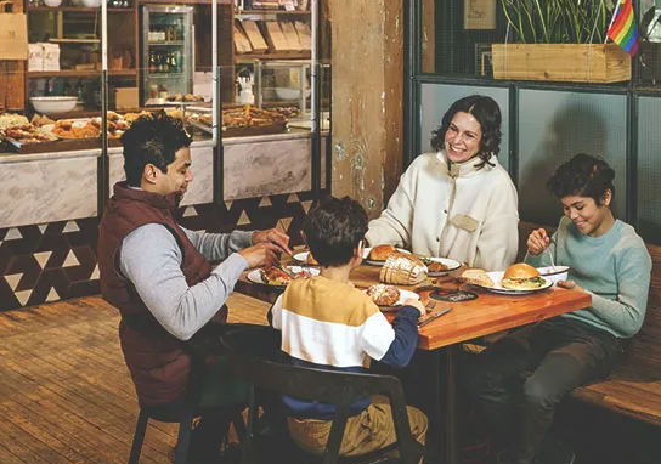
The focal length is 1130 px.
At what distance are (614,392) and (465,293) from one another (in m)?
0.57

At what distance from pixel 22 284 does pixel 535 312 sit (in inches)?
153

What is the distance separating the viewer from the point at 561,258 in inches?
154

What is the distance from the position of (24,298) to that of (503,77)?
10.6ft

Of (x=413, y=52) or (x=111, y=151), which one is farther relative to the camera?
(x=111, y=151)

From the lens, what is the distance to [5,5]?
7.53 meters

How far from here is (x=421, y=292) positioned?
3.58 m

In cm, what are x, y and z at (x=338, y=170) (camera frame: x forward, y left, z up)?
(509, -4, 28)

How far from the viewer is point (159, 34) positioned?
800 centimetres

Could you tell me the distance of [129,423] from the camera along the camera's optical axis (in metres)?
4.55

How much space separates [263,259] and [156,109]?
370 centimetres

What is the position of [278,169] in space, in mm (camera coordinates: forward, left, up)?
(7338, 334, 405)

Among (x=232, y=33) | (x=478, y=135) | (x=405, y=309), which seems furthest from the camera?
(x=232, y=33)

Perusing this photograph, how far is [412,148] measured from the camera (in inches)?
200

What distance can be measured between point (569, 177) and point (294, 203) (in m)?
4.04

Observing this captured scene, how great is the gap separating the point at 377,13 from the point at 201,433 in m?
2.07

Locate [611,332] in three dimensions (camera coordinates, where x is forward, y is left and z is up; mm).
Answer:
(3753, -936, -333)

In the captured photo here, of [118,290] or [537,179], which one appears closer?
[118,290]

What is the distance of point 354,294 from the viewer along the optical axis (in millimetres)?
2953

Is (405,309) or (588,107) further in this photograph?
(588,107)

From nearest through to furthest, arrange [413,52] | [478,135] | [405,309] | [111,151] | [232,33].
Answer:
[405,309] < [478,135] < [413,52] < [111,151] < [232,33]

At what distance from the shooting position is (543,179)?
15.0 feet

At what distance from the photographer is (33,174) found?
6.28m
